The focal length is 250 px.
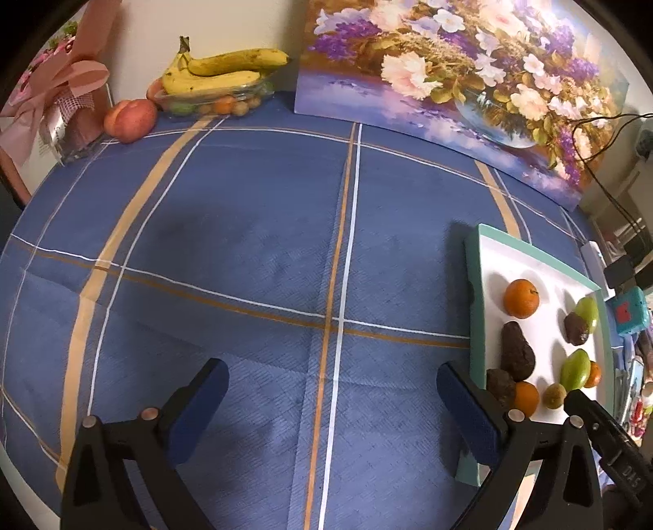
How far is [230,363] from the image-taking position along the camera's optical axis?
0.155 m

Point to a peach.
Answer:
[131,120]

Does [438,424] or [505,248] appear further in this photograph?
[505,248]

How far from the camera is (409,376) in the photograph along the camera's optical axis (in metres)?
0.167

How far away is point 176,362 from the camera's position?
0.485ft

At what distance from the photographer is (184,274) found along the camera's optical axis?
0.577ft

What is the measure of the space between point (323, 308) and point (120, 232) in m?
0.219

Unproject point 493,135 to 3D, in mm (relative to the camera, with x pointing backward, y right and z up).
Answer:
(-275, 254, 234)

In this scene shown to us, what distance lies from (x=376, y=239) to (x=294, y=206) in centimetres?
7.9

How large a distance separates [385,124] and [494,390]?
1.146 ft

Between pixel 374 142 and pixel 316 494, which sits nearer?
pixel 316 494

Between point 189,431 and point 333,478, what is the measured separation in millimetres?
113

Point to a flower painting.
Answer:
(449, 73)

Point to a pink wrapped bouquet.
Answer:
(61, 94)

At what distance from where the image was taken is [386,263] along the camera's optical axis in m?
0.203

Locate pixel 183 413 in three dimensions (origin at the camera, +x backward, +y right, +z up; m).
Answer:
(-0.064, -0.047, -0.041)

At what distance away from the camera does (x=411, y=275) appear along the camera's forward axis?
0.202m

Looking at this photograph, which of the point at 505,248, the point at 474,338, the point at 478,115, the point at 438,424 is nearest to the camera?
the point at 438,424

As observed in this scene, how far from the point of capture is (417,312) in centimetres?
18.9

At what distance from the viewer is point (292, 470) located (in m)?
0.129

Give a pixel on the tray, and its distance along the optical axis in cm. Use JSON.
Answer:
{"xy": [474, 285], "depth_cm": 19.1}
